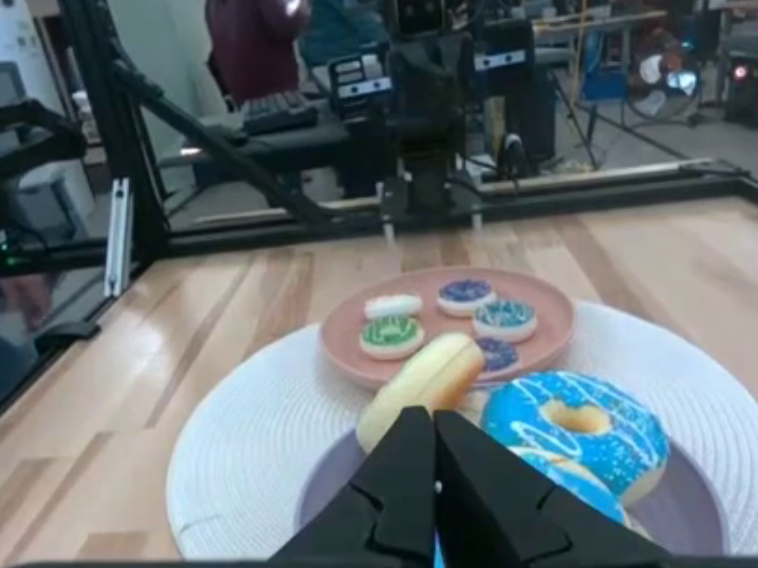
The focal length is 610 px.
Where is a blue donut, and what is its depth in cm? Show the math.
Position in the image: (621, 453)
Endpoints: (501, 386), (663, 466)
Apparent size = sqrt((663 - 501)^2 + (466 - 386)^2) = 181 px
Physical size ≈ 7.9 cm
Distance = focal length * physical size / apparent size = 610 * 7.9 / 181 = 26.6 cm
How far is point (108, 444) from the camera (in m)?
0.417
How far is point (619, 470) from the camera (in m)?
0.244
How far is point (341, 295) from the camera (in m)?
0.594
